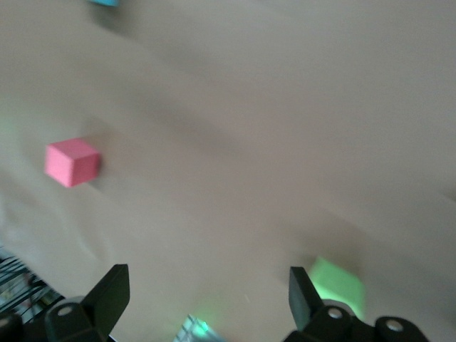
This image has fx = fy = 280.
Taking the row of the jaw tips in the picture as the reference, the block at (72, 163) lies above it.
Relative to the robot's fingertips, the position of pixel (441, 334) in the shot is lower.
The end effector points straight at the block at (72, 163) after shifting 10 inches left and 2 inches up.
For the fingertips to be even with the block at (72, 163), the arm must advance 12 inches.
